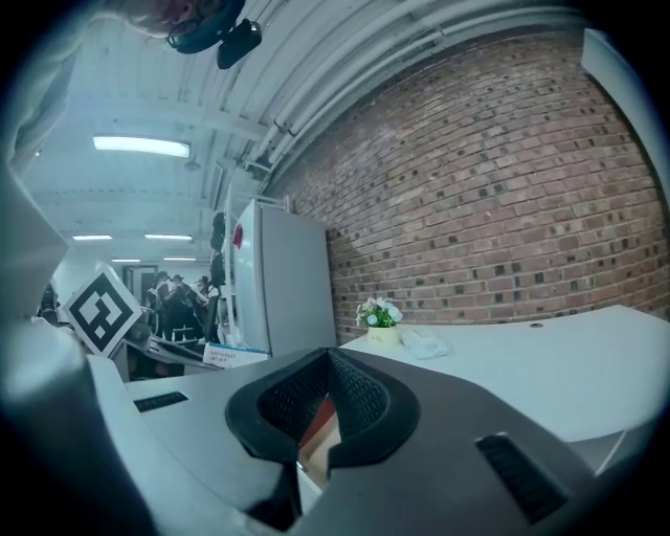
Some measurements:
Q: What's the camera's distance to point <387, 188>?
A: around 84.2cm
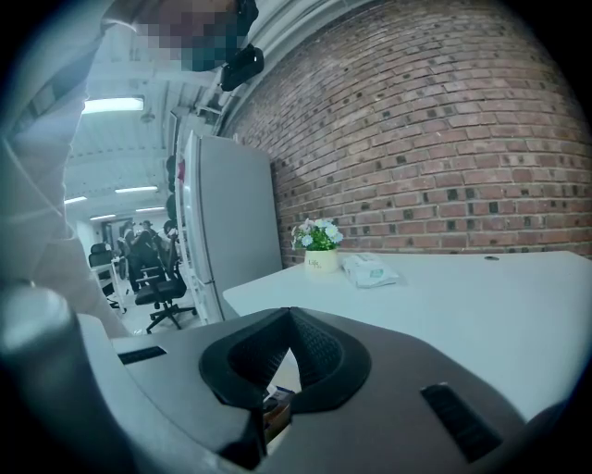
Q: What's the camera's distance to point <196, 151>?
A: around 57.0cm
